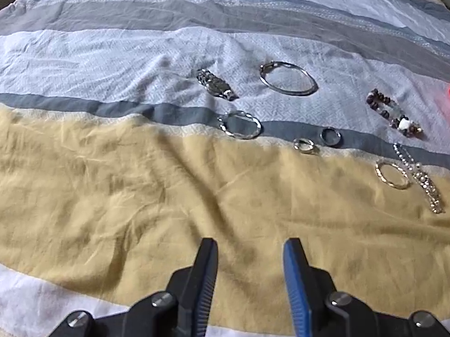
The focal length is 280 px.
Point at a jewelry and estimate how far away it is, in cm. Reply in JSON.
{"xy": [268, 66], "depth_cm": 33.7}
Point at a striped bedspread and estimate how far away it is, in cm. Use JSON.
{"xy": [61, 164], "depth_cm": 21.6}
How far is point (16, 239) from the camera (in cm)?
16.9
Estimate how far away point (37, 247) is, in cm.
17.0
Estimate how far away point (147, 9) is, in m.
0.436
